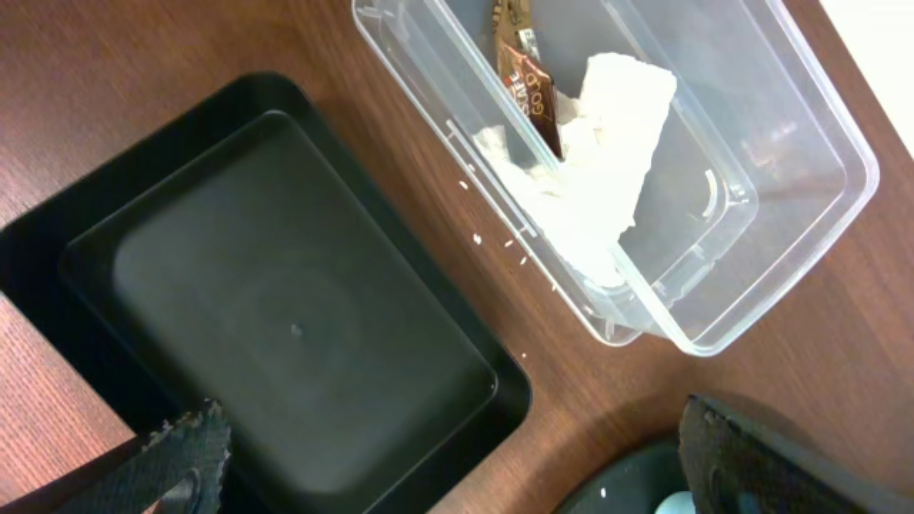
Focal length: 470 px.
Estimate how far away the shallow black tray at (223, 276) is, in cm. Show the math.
Real size ≈ 19.3 cm
Edge pixels: (137, 431), (401, 223)
Size in the image = sqrt((401 - 137)^2 + (431 - 223)^2) = 336 px
Depth = focal length * real size / size in the image = 470 * 19.3 / 336 = 27.0 cm
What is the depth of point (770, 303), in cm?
26.5
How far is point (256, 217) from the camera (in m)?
0.304
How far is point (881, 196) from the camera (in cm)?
43.0
